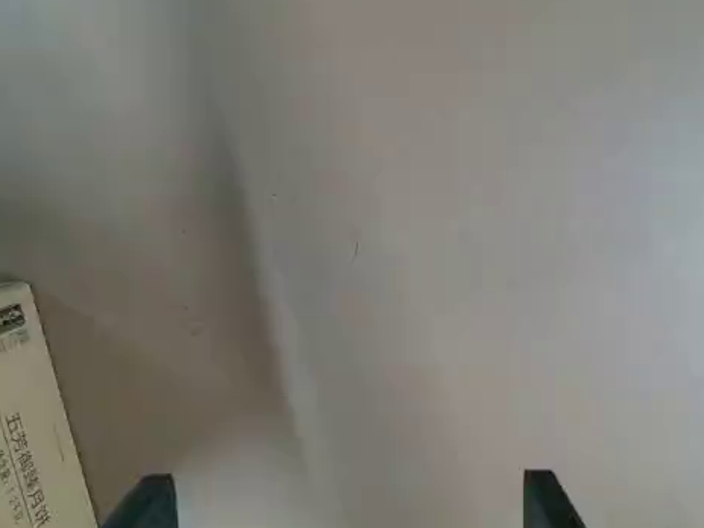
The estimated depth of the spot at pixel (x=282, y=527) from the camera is 65.3 centimeters.
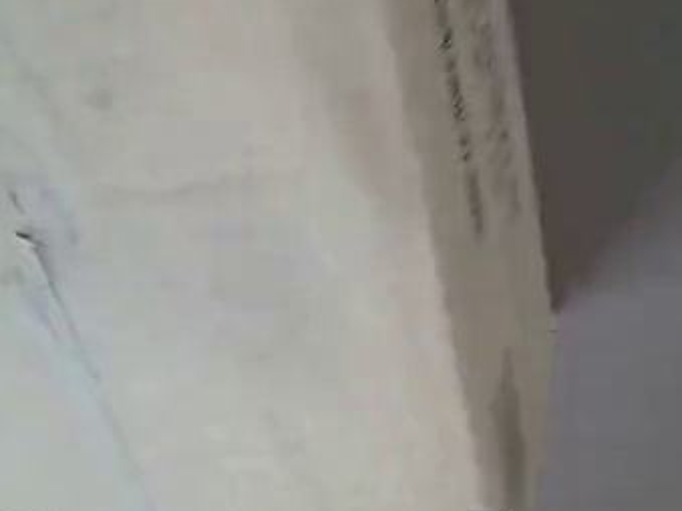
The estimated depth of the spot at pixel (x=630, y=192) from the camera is 37.1 centimeters.
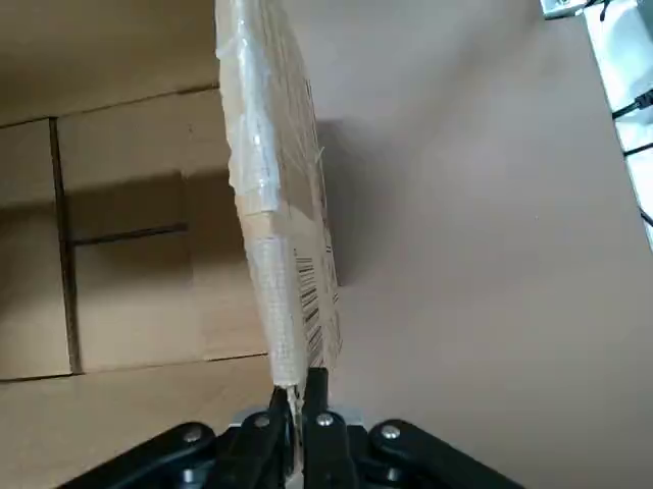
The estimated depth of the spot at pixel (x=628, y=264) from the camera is 36.6 centimeters.
